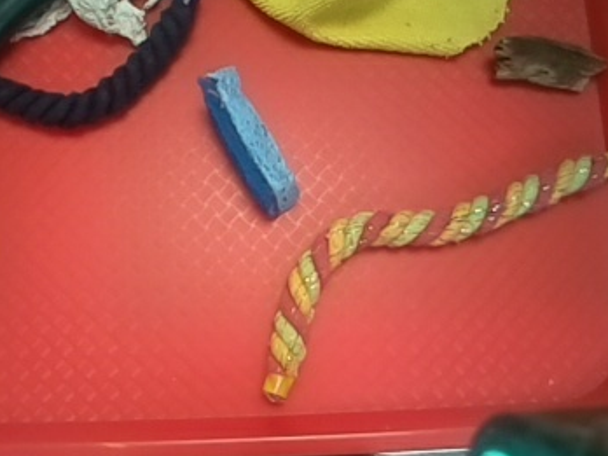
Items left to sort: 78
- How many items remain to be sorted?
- 78 items.
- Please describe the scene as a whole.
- A red tray with a textured surface fills most of the view, with a blue sponge-like block and a multicoloured twisted rope lying on it. A dark rope and some crumpled whitish material are at the upper left, while a yellow cloth and a rough brown piece are towards the upper right. Blurred dark green shapes appear at the upper left and lower right edges.
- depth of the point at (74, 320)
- 0.283 metres
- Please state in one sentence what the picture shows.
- The picture shows a red tray holding pieces of rope, a blue sponge-like block, a yellow cloth and a few other small items.
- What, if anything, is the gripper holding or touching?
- Nothing that can be seen.
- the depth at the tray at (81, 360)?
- 0.280 metres
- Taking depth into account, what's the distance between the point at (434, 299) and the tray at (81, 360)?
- 0.184 metres
